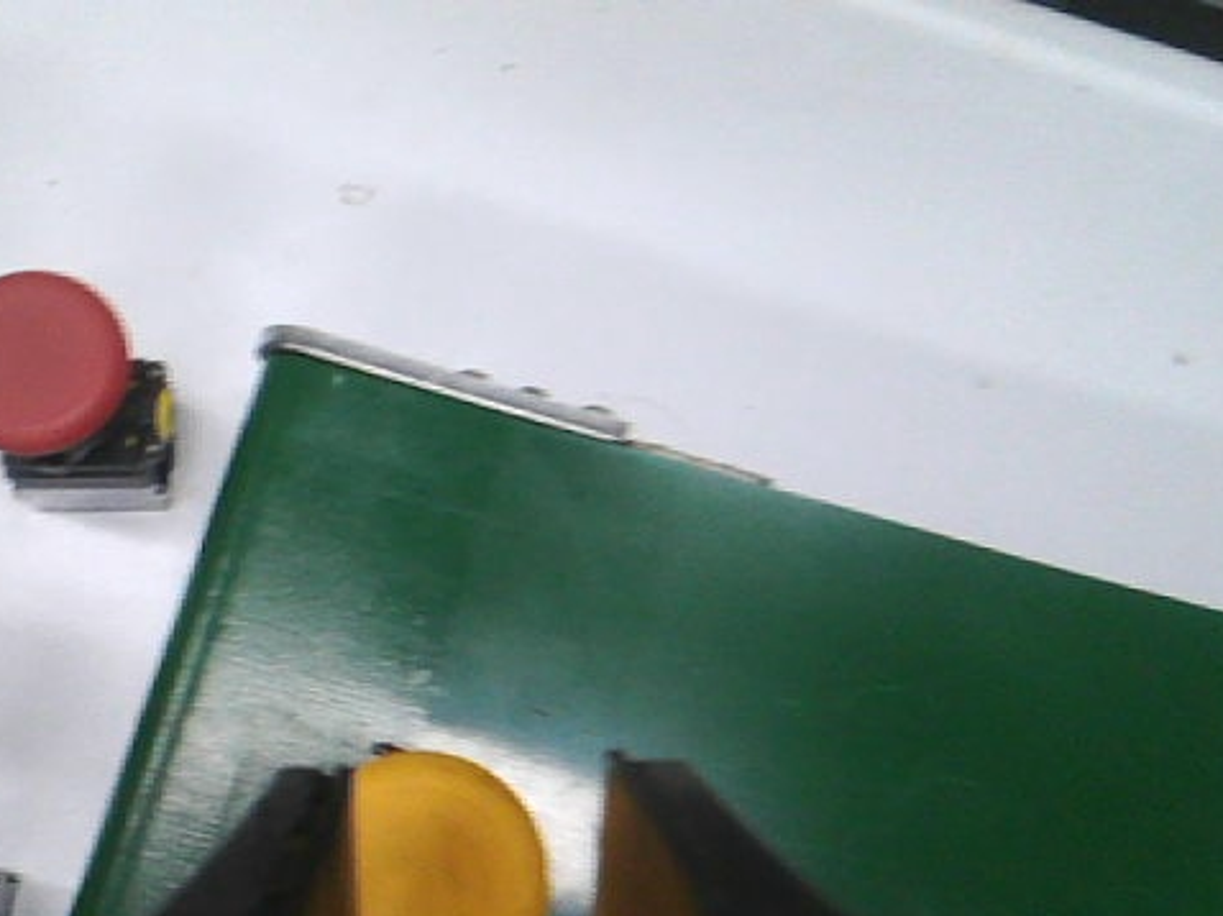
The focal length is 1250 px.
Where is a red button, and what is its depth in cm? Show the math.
Position in the image: (31, 359)
Edge pixels: (33, 272), (33, 454)
Apparent size = 454 - 272 = 182 px
Real size ~ 3.7 cm
Distance from the camera = focal length * real size / apparent size = 1250 * 3.7 / 182 = 25.4 cm
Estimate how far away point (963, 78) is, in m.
0.362
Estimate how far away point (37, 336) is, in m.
0.253
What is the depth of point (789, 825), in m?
0.251
